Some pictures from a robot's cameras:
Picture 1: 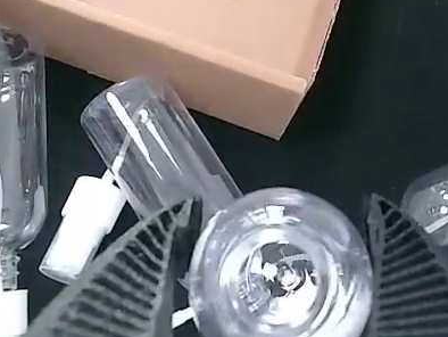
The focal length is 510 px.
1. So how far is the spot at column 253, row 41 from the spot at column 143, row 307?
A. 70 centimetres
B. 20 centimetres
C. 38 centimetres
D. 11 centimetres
B.
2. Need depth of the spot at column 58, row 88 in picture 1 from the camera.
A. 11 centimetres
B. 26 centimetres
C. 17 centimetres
B.
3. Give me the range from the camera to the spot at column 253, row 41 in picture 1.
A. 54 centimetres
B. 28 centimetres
B.
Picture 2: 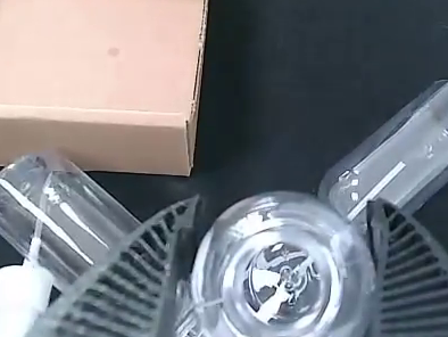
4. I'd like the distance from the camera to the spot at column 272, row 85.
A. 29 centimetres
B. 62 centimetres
A.
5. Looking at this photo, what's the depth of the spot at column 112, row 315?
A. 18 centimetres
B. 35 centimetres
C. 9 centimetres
C.
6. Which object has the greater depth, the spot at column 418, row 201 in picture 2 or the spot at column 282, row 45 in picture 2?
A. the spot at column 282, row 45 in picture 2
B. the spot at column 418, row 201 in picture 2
A.
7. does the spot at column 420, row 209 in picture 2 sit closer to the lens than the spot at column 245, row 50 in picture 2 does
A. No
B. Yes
B.
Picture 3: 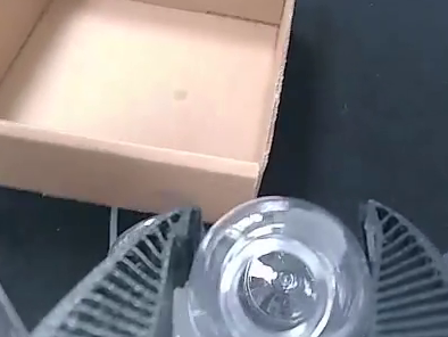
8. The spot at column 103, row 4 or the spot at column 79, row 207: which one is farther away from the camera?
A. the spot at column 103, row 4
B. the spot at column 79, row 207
A.
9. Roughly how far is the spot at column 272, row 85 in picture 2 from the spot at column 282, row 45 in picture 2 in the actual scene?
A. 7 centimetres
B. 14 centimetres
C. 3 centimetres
C.
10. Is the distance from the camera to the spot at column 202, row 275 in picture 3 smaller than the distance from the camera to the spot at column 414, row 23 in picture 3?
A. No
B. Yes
B.
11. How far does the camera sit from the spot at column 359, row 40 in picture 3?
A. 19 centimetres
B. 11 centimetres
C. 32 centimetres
C.
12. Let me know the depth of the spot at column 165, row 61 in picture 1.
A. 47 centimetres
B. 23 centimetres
B.
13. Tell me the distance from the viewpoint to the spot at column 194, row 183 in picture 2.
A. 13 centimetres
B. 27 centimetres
B.
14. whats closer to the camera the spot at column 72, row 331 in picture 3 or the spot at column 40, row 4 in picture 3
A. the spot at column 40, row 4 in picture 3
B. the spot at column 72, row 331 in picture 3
B.
